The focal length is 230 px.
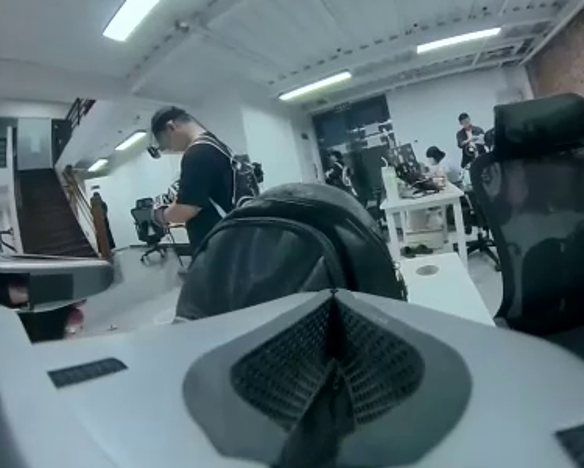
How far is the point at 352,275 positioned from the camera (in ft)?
0.761

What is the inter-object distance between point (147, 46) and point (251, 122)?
178.3 cm

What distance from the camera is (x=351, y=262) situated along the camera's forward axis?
233mm

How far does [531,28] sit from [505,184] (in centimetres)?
429.4

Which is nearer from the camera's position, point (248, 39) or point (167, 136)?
point (167, 136)

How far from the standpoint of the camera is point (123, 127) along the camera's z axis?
12.847 feet

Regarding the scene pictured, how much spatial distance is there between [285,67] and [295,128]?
1.406m

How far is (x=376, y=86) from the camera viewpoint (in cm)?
373.6

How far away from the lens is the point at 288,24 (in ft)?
6.601

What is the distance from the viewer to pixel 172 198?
1143mm

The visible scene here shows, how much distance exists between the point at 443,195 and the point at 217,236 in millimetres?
1634

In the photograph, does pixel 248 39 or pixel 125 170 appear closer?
pixel 248 39

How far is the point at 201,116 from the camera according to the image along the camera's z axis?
3511 mm

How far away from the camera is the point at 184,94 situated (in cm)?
329.8

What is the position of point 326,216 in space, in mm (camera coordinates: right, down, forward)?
(37, -19, 256)

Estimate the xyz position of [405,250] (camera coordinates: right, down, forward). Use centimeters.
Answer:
(128.8, 22.9, 255.0)

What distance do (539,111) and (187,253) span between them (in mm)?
3618

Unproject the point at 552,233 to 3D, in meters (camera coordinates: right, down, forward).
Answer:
(0.698, 0.045, 0.423)

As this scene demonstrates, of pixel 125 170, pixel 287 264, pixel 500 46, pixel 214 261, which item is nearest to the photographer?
pixel 287 264

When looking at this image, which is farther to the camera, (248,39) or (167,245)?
(167,245)

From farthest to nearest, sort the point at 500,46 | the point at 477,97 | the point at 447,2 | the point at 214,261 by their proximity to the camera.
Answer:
the point at 477,97 → the point at 500,46 → the point at 447,2 → the point at 214,261

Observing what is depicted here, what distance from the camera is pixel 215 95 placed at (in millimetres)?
3280

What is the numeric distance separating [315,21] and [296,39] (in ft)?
1.359
